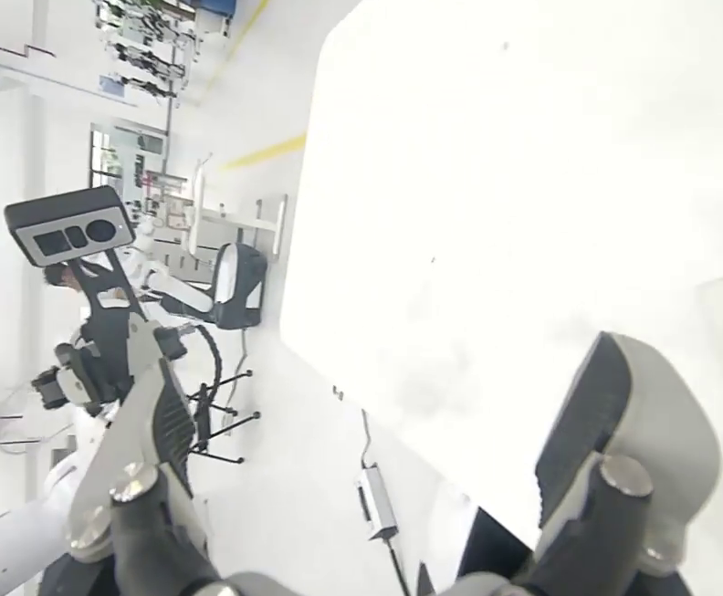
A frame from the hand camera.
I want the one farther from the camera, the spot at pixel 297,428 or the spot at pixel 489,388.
the spot at pixel 297,428

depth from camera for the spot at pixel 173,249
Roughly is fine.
11 feet

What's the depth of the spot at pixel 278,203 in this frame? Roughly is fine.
10 feet

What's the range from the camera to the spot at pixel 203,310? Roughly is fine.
11 feet

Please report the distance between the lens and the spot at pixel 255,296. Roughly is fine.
11 feet

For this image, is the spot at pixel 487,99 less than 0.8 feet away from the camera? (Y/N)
N

